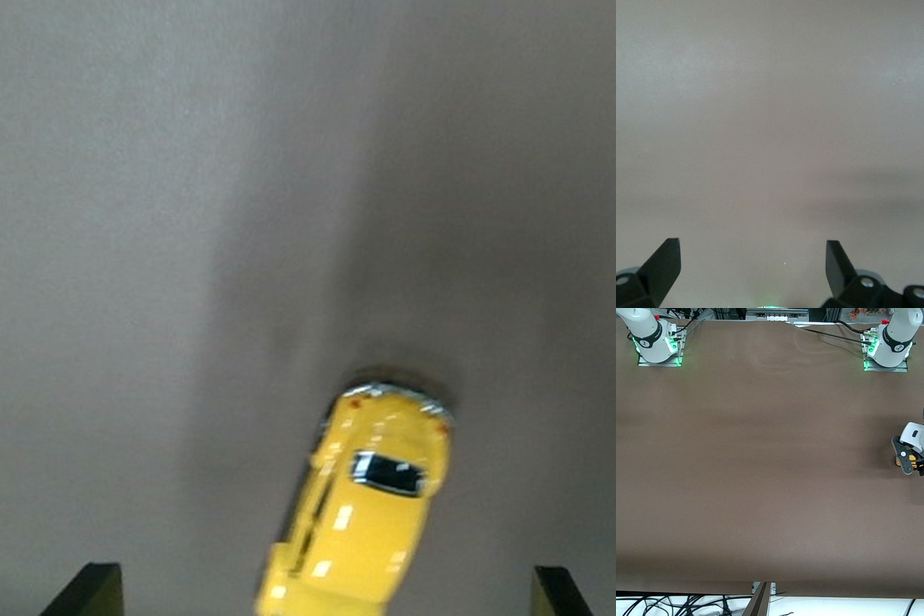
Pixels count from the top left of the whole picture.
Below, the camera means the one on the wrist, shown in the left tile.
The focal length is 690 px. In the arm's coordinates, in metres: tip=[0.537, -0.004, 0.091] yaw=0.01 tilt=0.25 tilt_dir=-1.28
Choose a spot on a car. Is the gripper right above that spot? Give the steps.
Car: at (359, 516)
Where the gripper would land: (327, 424)
Offset right in the picture ≈ 0.010 m
Offset up in the picture ≈ -0.023 m
Picture right, in the arm's axes = (cos(yaw), sin(yaw)) = (cos(0.01), sin(0.01)) = (1.000, 0.010)
Picture up, in the arm's axes = (-sin(yaw), cos(yaw)) = (-0.010, 1.000)
Move = offset right × picture right + offset up × picture up = 0.010 × (1.000, 0.010) + (-0.023) × (-0.010, 1.000) = (0.010, -0.023) m
Goal = tip + move = (0.537, -0.004) + (0.010, -0.023) = (0.547, -0.027) m
Length of the move = √(0.010² + (-0.023)²) = 0.025 m
Lined up (within 0.02 m)? 0.025 ≥ 0.02, so no
